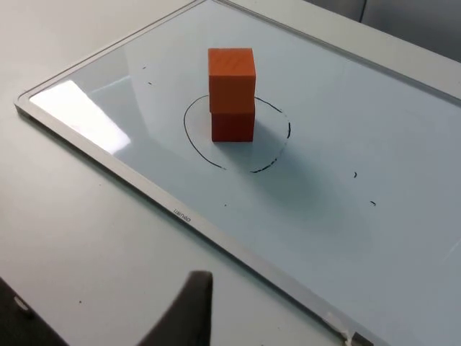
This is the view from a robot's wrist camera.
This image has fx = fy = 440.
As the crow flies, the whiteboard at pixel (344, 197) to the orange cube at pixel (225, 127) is sixteen centimetres.
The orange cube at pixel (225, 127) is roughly five centimetres across.
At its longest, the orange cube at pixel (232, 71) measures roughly seven centimetres.
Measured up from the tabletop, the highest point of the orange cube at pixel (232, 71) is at eleven centimetres.
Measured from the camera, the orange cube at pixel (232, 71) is forty-six centimetres away.
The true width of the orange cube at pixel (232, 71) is five centimetres.
